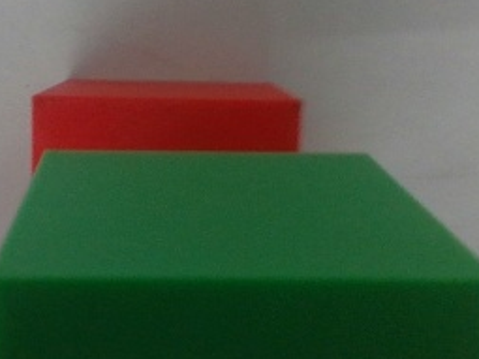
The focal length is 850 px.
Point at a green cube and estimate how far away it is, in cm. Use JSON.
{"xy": [245, 303], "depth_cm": 10.0}
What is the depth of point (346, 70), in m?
0.21
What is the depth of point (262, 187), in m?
0.14
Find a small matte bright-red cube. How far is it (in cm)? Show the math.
Pixel: (94, 115)
Opposite edges: (32, 124), (298, 108)
Size in the image = √((298 − 32)² + (124 − 108)²) = 266 px
Physical size ≈ 5.8 cm
Depth = focal length × physical size ÷ size in the image = 850 × 5.8 ÷ 266 = 18.5 cm
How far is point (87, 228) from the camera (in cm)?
11.4
